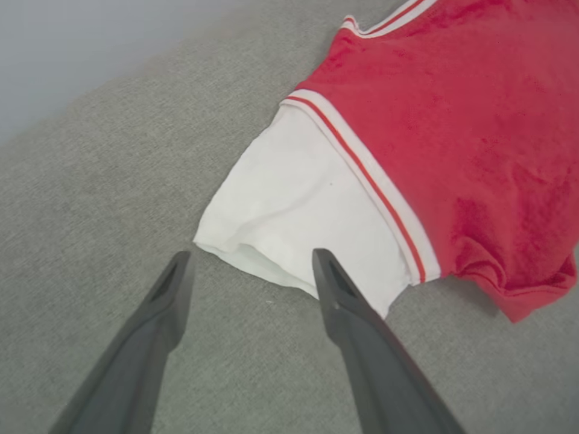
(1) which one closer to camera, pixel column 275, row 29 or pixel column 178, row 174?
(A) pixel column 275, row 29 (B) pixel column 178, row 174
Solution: B
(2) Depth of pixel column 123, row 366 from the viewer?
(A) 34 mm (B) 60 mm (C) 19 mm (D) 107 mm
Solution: B
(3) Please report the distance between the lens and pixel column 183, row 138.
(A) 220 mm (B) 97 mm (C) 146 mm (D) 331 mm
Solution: A
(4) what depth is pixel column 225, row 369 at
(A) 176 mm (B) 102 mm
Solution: A
